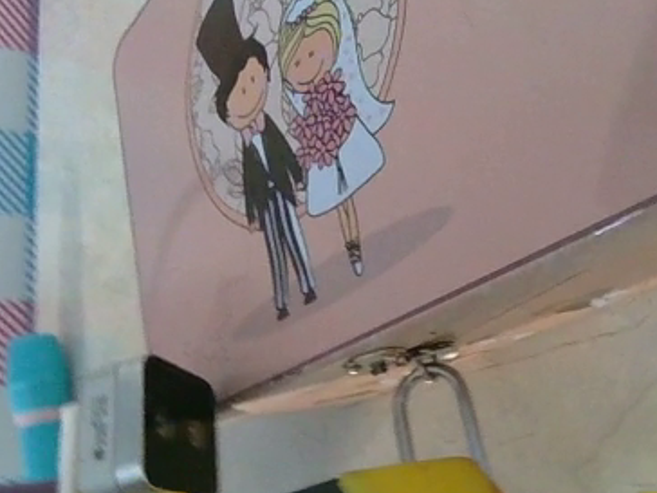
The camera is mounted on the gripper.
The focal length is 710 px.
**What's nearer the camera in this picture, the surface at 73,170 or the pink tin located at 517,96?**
the pink tin located at 517,96

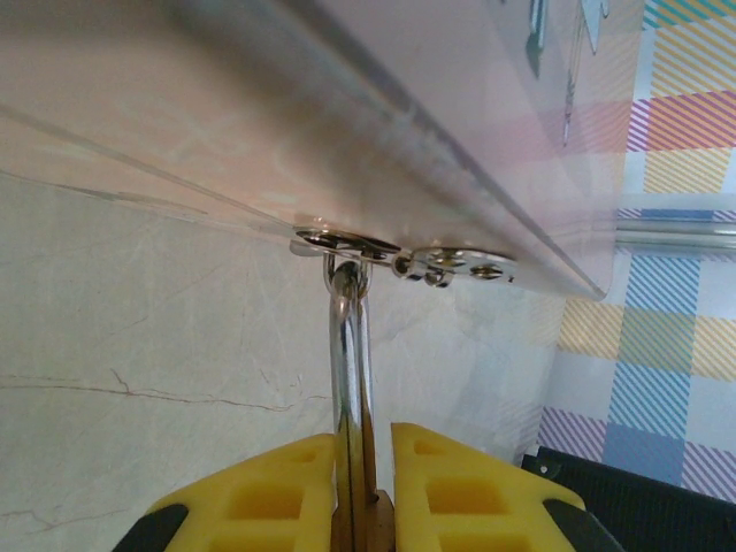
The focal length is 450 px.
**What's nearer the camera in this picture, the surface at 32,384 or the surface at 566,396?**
the surface at 32,384

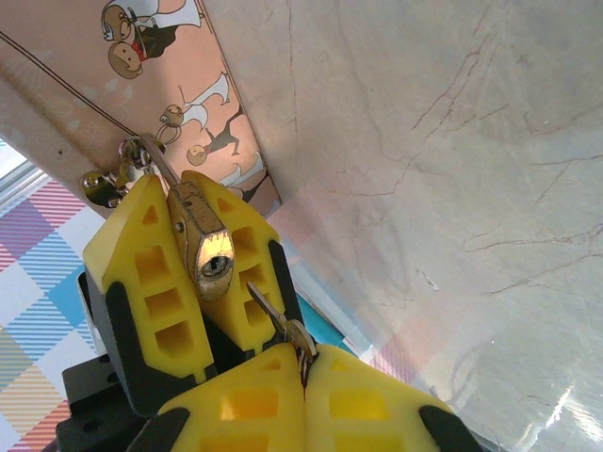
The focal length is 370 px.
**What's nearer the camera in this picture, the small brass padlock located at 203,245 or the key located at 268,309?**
the small brass padlock

